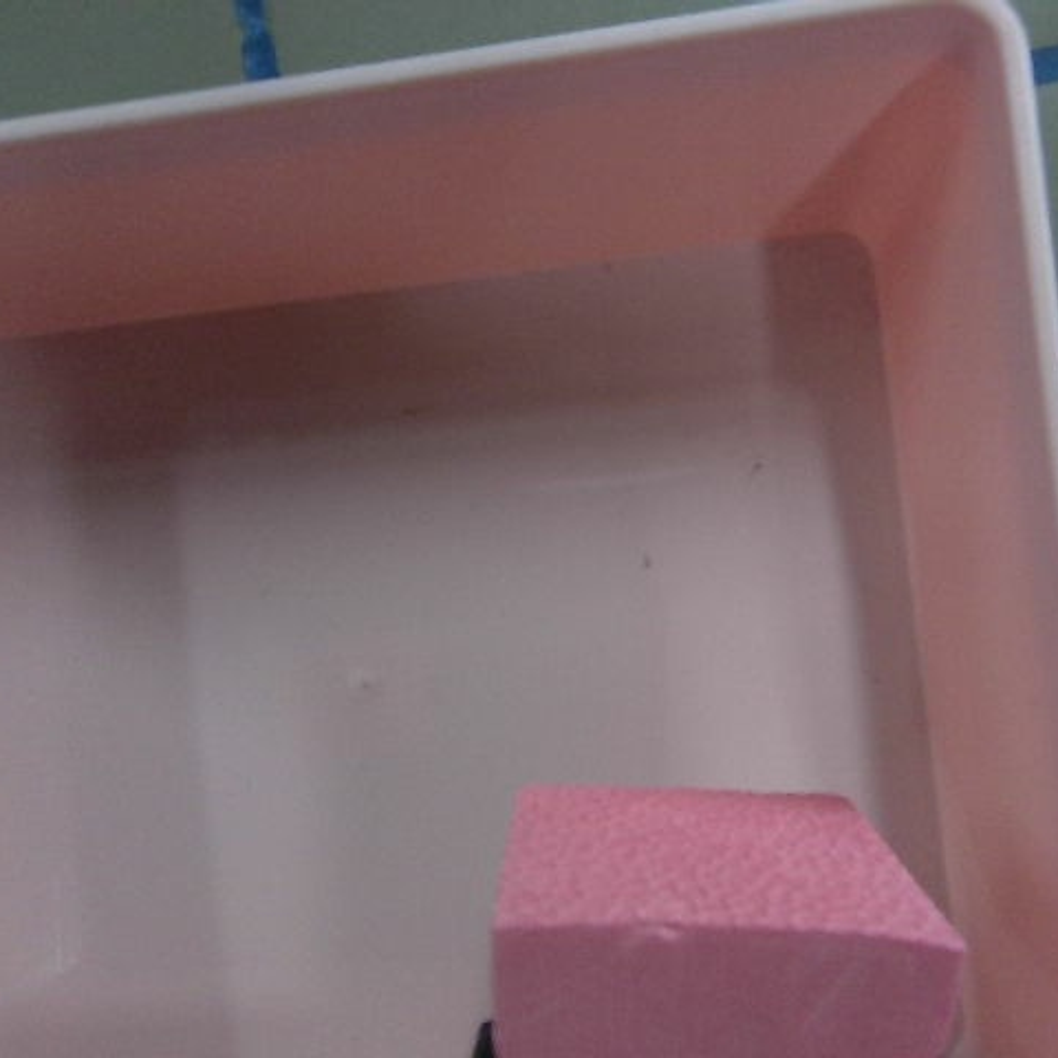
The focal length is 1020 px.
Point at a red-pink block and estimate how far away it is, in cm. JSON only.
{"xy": [677, 924], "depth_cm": 11.1}
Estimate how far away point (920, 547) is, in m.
0.267
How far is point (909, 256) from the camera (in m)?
0.247
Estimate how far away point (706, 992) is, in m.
0.111
